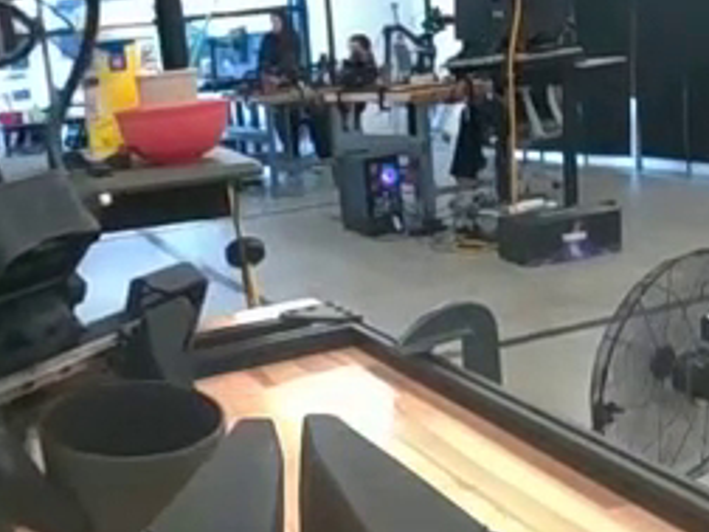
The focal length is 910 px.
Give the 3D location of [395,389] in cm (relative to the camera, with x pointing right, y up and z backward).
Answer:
(2.9, -9.7, -72.6)

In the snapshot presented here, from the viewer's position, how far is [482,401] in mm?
672

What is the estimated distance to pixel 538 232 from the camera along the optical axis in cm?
449.0

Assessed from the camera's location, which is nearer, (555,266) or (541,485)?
(541,485)

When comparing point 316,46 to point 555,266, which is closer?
point 555,266

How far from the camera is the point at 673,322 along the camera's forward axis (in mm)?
2083

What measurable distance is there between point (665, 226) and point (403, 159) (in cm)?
139.8

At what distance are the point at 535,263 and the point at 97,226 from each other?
4199mm

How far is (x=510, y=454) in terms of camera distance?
1.980ft

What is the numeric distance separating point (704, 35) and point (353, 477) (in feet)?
17.272

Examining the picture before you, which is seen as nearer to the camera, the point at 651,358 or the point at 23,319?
the point at 23,319

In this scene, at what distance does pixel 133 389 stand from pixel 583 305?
347.0 centimetres

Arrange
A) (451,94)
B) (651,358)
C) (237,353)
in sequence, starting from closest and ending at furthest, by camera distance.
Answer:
(237,353) → (651,358) → (451,94)

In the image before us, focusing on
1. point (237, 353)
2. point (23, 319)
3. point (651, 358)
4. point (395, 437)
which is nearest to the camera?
point (23, 319)

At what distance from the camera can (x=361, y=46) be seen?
5.560 m

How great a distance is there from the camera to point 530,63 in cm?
471.1

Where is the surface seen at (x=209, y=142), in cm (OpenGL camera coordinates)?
(-18.5, 15.6, -114.6)

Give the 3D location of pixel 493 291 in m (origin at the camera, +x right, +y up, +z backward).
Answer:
(0.573, -0.113, -4.045)

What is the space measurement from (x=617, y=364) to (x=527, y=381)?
0.966 meters

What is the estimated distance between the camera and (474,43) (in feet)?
15.883

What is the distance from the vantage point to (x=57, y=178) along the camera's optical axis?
0.370 metres

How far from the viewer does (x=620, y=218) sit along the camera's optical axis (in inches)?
186.60

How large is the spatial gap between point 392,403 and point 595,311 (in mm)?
3044
